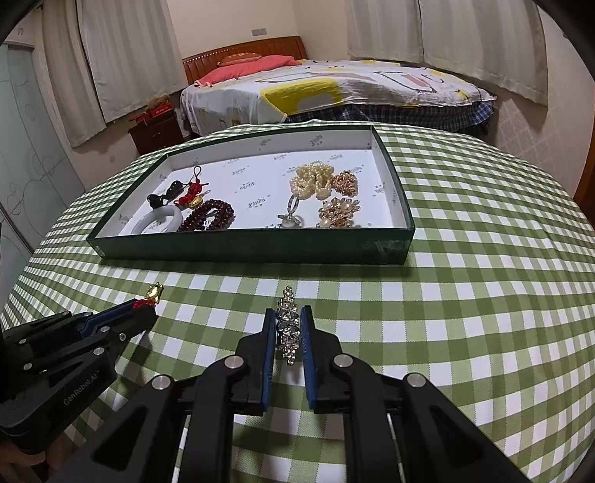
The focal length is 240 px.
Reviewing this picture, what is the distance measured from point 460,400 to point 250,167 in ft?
1.08

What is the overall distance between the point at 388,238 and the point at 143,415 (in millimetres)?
152

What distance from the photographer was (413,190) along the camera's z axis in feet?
0.74

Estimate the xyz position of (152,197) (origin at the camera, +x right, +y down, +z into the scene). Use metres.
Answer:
(-0.173, -0.056, 0.245)

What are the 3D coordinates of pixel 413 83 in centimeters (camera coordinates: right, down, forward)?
(47.9, -65.3, 72.9)

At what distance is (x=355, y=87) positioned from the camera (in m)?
0.56

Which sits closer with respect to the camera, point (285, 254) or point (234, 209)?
point (285, 254)

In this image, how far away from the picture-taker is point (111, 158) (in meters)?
1.83

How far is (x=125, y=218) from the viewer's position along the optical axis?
0.26 metres

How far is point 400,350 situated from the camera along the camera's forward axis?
0.12 metres

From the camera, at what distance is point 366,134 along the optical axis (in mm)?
289

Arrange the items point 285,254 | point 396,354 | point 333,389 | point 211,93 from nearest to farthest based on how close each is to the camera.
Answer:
point 333,389 → point 396,354 → point 285,254 → point 211,93

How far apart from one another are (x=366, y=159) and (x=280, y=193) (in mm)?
123

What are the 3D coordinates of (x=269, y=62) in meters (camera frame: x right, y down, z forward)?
(-0.233, -1.654, 1.714)

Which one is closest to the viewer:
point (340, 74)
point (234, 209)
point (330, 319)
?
point (330, 319)

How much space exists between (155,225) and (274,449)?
0.851ft

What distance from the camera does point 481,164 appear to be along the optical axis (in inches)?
10.46

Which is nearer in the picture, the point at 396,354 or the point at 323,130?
the point at 396,354

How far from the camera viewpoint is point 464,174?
0.24 meters

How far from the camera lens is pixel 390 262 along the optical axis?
162mm

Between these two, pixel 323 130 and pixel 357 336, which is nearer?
pixel 357 336

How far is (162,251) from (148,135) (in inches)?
84.83

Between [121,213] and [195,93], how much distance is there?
149.6 cm
